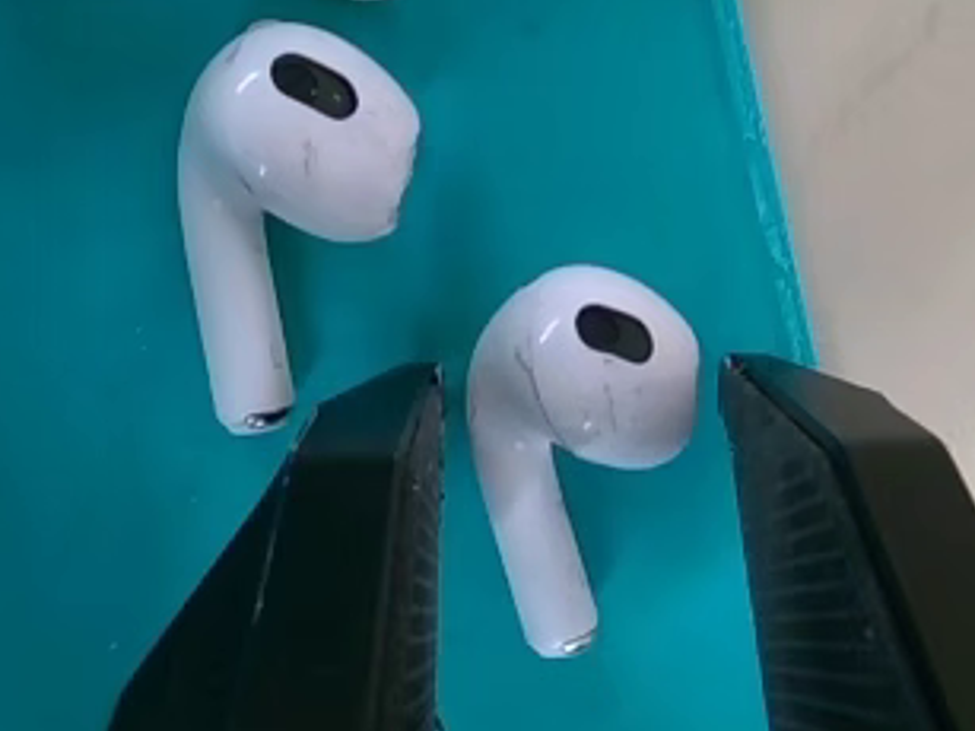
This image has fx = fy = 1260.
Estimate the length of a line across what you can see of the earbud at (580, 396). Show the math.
Physical size ~ 2.8 cm
Edge pixels: (501, 558), (637, 282)
Size in the image = sqrt((637 - 501)**2 + (558 - 282)**2) = 308 px
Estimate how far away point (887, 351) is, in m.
0.124
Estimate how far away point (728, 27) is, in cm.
12.2
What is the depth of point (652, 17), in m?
0.125
